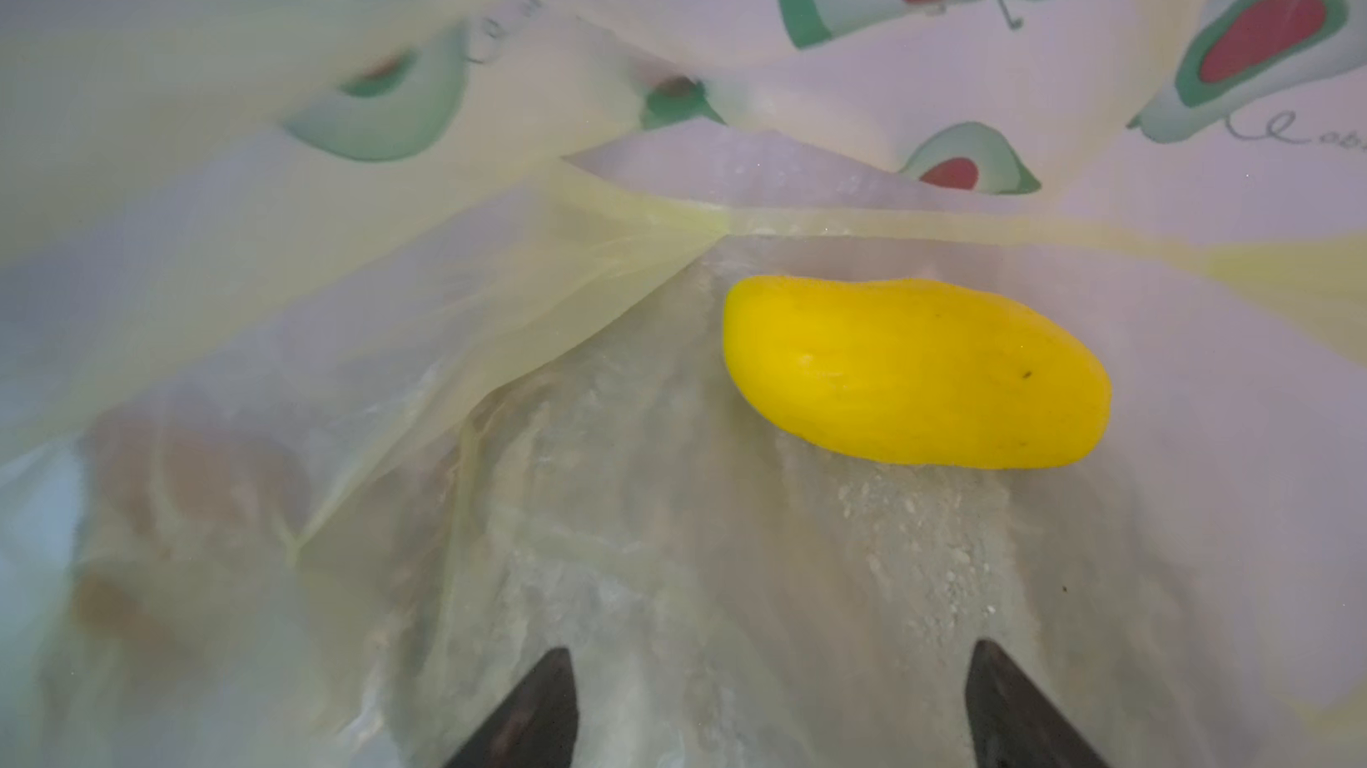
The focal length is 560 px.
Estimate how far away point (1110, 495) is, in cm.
20.5
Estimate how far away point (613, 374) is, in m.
0.198
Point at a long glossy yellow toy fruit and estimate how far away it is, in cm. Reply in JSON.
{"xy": [915, 374], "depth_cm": 17.1}
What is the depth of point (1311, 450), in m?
0.220
